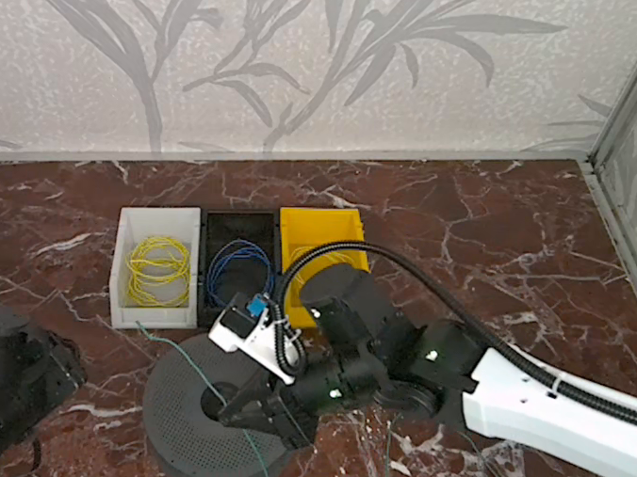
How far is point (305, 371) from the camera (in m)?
0.66
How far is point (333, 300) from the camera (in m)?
0.60
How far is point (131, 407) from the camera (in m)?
0.94
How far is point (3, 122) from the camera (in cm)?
121.7
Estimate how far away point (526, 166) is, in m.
1.24
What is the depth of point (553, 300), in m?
1.05
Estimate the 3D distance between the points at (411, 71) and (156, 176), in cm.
46.8
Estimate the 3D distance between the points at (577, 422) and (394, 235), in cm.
65.2
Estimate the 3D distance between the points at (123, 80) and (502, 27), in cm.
61.4
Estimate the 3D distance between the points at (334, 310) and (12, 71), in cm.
77.3
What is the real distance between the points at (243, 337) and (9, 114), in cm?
73.9
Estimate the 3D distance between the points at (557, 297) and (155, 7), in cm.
75.6
